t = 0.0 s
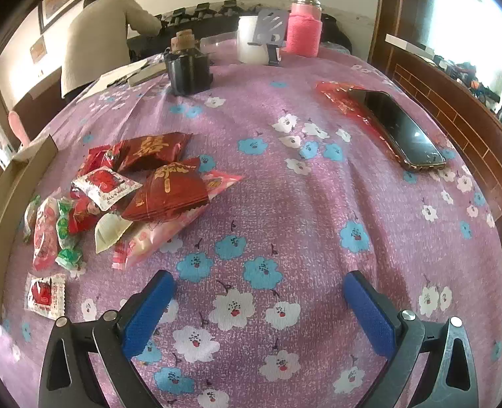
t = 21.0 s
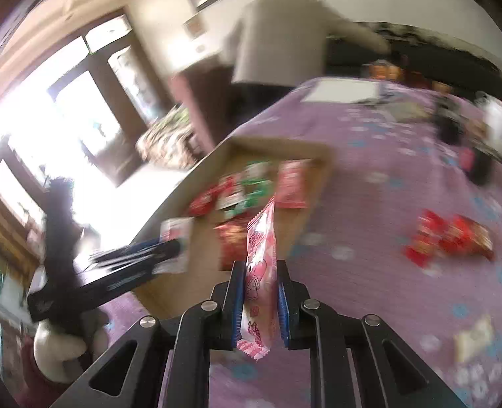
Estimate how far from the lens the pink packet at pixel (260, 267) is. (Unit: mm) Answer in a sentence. Measured from the camera, the pink packet at pixel (260, 267) is 110 millimetres away.
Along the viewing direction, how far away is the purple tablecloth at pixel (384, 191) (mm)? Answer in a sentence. Relative to the camera, the purple tablecloth at pixel (384, 191) sits at a depth of 225 millimetres.
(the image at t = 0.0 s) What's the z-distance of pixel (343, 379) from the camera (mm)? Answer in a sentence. From the look of it, pixel (343, 379) is 71 millimetres from the camera.
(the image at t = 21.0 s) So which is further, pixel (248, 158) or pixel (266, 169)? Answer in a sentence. Of pixel (248, 158) and pixel (266, 169), the one sitting further away is pixel (248, 158).
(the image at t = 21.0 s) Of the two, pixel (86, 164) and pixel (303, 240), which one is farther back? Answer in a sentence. Ranking pixel (86, 164) and pixel (303, 240) by depth, the farther comes out as pixel (86, 164).
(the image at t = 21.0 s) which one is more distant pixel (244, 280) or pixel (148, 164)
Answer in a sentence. Of pixel (244, 280) and pixel (148, 164), the one with the larger depth is pixel (148, 164).
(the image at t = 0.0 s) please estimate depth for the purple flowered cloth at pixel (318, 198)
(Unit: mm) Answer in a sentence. From the look of it, the purple flowered cloth at pixel (318, 198) is 142 millimetres from the camera.
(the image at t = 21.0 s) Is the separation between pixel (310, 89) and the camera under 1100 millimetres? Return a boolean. true
